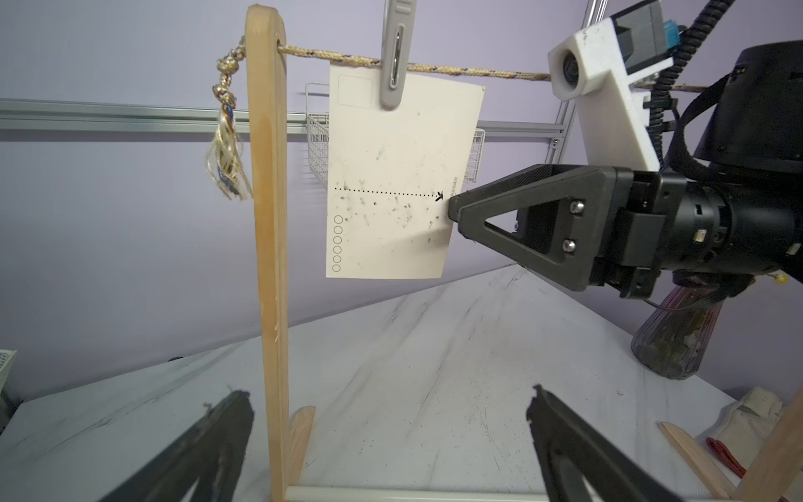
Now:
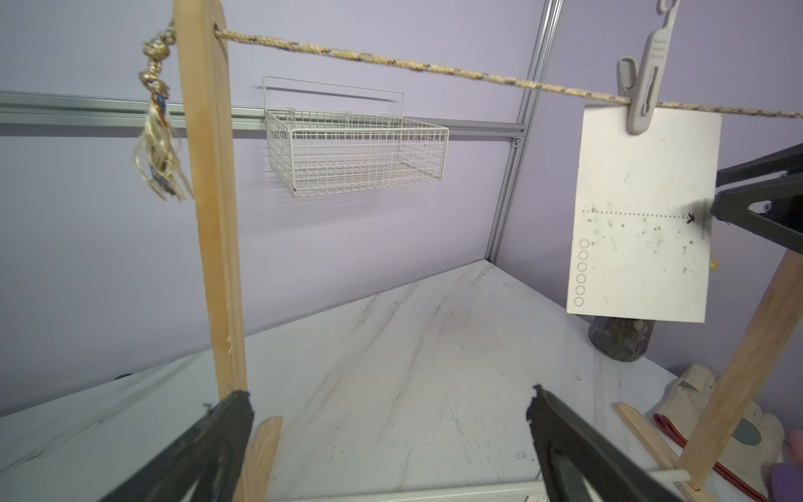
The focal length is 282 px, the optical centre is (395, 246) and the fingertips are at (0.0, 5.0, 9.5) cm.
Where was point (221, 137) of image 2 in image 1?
[278, 142]
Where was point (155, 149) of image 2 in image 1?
[223, 154]
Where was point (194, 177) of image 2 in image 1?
[254, 178]
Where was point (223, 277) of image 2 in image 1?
[277, 270]
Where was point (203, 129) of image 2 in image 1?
[264, 135]
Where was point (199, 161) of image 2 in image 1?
[260, 164]
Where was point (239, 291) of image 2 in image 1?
[285, 284]
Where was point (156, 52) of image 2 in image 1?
[227, 67]
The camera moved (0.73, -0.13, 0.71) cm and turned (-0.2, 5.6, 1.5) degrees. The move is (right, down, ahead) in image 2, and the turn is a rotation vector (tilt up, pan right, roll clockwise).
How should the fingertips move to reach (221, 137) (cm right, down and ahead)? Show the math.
Same point in image 1: (278, 142)
Lens distortion: small
With the camera's turn undone = (278, 142) rotated by (0.2, -5.6, -1.5) degrees = (241, 139)
Parallax in x = 241 - 221 = 20 px
Pixels from centre = 241 - 395 = -154 px
Depth = (focal length * move right - pixels from centre * move ahead) / parallax = (282 * 0.73 - (-154) * 0.71) / 20 = (205.86 - (-109.34)) / 20 = 315.2 / 20 = 15.8 cm
Right of the camera ≈ -9.7 cm
Down from the camera ≈ -5.7 cm
Offset = (right, down, depth) - fingertips = (-9.7, -5.7, 15.8) - (0.0, 5.0, 9.5) = (-9.7, -10.7, 6.3) cm
Between the fingers? no
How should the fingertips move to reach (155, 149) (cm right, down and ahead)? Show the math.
Same point in image 1: (223, 154)
Lens distortion: small
With the camera's turn undone = (223, 154) rotated by (0.2, -5.6, -1.5) degrees = (180, 152)
Parallax in x = 180 - 155 = 25 px
Pixels from centre = 180 - 395 = -215 px
Depth = (focal length * move right - pixels from centre * move ahead) / parallax = (282 * 0.73 - (-215) * 0.71) / 25 = (205.86 - (-152.65)) / 25 = 358.51 / 25 = 14.3 cm
Right of the camera ≈ -12.1 cm
Down from the camera ≈ -4.7 cm
Offset = (right, down, depth) - fingertips = (-12.1, -4.7, 14.3) - (0.0, 5.0, 9.5) = (-12.1, -9.7, 4.8) cm
Between the fingers? no
